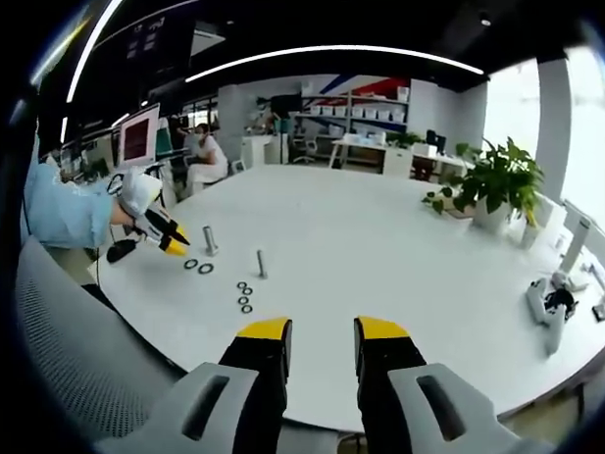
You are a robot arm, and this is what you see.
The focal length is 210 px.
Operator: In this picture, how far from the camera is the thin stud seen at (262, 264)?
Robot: 14.6 inches
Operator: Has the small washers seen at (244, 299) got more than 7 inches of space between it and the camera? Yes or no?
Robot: yes
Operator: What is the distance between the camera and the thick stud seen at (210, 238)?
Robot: 17.0 inches
